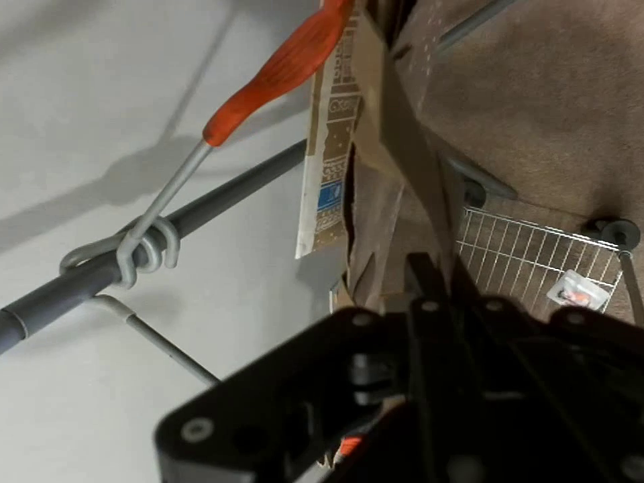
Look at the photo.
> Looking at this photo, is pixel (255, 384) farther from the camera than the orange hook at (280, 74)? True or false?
false
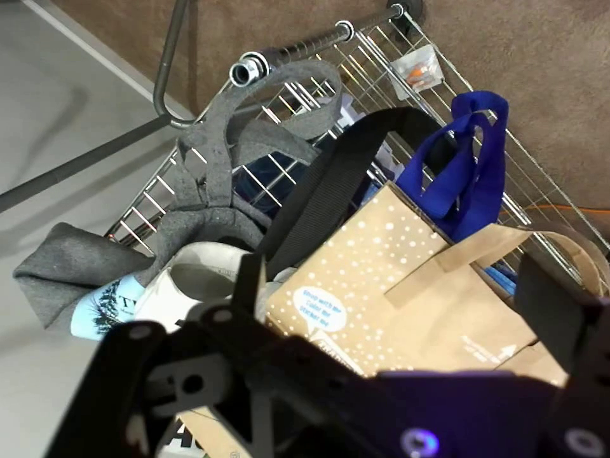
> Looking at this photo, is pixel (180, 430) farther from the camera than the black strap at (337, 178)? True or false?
true
